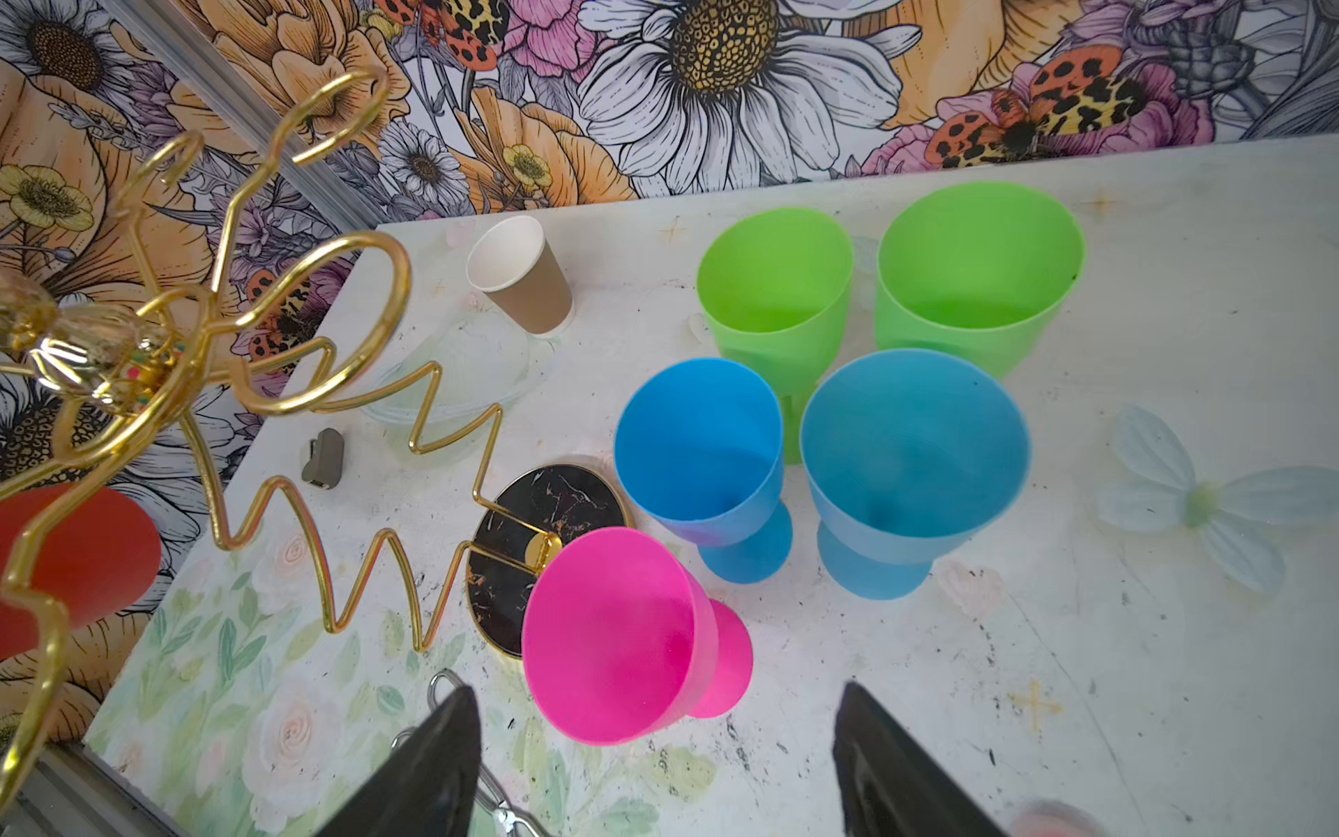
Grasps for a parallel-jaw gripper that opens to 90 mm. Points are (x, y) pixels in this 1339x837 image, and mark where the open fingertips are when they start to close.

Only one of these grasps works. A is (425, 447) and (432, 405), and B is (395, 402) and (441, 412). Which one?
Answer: B

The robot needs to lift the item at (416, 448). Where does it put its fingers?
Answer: [[392, 410], [450, 401]]

